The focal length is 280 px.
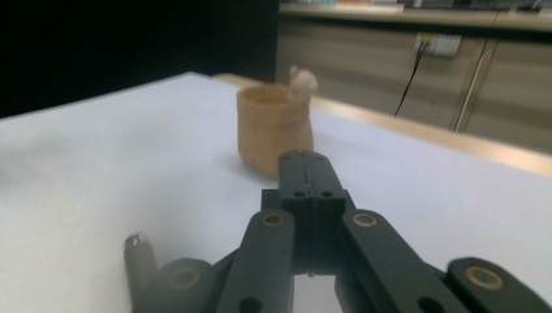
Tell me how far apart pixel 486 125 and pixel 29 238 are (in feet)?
5.020

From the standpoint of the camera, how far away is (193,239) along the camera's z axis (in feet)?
0.738

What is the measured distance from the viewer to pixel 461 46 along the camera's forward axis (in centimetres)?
117.8

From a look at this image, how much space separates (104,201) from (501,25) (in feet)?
4.508

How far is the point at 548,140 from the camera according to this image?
1116mm

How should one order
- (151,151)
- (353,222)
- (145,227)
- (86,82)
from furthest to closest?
(86,82) > (151,151) > (145,227) > (353,222)

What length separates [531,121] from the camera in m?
1.130

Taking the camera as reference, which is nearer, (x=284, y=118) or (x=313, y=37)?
(x=284, y=118)

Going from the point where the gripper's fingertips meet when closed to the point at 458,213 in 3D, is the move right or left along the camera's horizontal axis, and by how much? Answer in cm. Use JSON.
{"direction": "right", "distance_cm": 15.2}

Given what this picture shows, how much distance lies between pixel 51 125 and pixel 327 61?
1.420 meters

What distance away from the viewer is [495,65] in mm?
1138

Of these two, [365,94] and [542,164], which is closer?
[542,164]

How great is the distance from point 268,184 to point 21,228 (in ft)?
0.705

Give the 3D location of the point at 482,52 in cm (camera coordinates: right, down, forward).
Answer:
(84.4, -42.0, 114.5)

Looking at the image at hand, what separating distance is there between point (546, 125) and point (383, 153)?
1213 millimetres

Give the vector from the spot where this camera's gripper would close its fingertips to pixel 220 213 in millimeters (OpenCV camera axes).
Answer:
(-57, 44, 139)

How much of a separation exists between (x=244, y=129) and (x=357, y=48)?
135.6 cm

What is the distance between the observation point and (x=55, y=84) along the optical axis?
3.329 ft

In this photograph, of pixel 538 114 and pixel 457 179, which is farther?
pixel 538 114

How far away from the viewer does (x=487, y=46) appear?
44.32 inches

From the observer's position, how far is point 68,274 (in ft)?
0.649

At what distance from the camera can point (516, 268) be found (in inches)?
7.76

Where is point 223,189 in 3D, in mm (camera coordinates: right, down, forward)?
(-51, 33, 279)

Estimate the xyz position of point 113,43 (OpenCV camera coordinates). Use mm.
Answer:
(-644, -446, 1119)

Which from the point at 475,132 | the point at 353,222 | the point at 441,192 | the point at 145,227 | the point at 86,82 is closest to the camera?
the point at 353,222

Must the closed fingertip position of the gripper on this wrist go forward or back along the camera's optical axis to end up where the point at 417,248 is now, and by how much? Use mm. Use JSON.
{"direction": "forward", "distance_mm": 101}

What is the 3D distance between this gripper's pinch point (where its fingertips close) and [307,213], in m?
0.035
